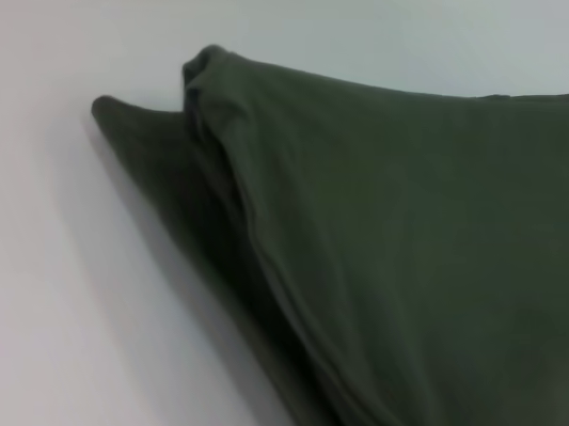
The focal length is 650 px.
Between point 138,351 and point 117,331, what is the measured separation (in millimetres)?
10

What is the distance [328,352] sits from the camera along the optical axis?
25.3 centimetres

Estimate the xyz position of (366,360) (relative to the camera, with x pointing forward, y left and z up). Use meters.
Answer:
(0.251, -0.032, -0.057)

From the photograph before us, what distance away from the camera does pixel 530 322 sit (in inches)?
11.74

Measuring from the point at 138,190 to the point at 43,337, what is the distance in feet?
0.265

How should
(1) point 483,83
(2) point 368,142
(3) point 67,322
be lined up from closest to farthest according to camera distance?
(3) point 67,322 < (2) point 368,142 < (1) point 483,83

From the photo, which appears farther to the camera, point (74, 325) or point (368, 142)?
point (368, 142)

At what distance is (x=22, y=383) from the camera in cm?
20.9

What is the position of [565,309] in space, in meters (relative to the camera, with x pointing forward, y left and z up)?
(0.311, -0.134, -0.046)

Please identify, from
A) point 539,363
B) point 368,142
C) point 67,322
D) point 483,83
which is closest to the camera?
point 67,322

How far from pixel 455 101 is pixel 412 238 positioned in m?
0.132

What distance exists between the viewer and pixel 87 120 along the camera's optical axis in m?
0.296

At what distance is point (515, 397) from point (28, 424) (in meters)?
0.187

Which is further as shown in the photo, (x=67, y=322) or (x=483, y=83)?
(x=483, y=83)

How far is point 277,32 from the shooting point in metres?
0.403

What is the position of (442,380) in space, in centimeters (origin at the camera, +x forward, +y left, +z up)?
(26.5, -6.4, -6.8)

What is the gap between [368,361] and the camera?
9.92 inches

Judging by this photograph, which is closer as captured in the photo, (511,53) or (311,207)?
(311,207)

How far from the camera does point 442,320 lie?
0.284 m

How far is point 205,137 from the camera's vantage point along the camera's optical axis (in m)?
0.302

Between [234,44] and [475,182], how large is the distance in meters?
0.157

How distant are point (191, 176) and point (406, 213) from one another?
0.105m

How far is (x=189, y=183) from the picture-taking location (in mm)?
292
